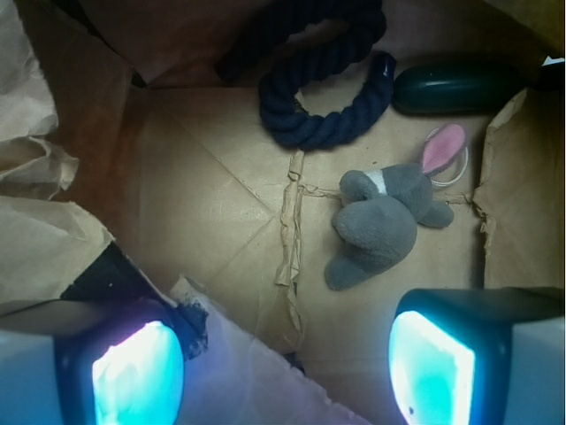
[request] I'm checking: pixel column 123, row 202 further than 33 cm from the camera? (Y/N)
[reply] N
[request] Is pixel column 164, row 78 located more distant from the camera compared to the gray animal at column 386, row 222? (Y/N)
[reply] Y
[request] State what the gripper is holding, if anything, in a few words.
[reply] Nothing
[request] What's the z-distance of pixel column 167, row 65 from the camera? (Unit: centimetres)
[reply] 15.2
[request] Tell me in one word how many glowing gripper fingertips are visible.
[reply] Two
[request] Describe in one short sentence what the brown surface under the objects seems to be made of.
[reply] It seems to be made of creased brown paper.
